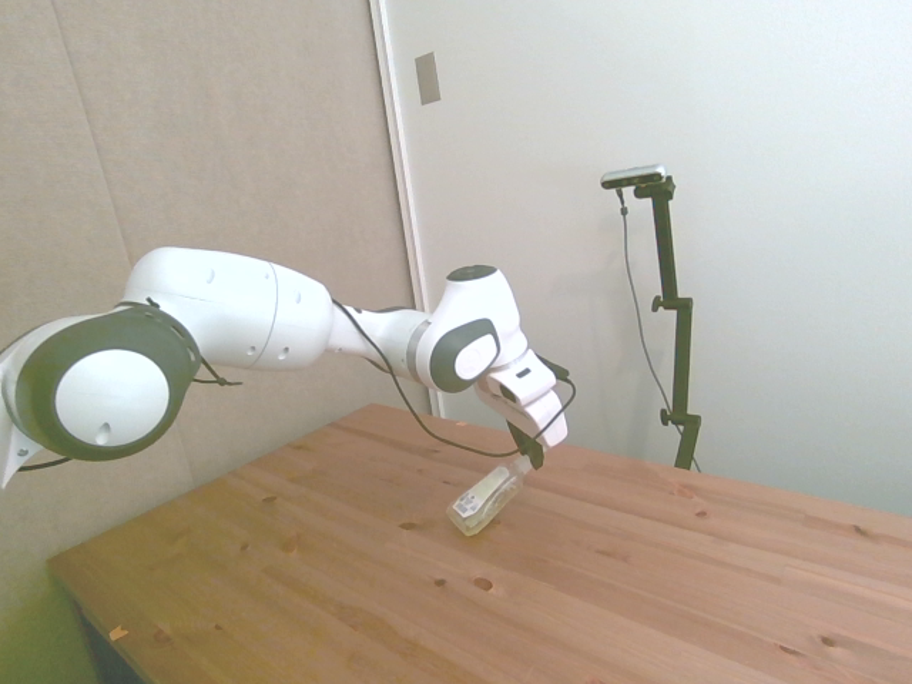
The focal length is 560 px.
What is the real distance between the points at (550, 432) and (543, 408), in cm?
3.7
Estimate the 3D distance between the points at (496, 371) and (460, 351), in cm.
10.5
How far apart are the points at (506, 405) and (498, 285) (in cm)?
19.9
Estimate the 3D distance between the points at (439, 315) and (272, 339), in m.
0.240
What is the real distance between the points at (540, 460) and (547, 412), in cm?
16.5
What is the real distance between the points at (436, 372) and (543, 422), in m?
0.170
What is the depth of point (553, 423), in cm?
75.4
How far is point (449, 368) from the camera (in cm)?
67.8
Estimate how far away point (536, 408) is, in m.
0.745
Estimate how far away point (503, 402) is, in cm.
83.4
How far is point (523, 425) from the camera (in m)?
0.808
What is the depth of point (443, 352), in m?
0.674
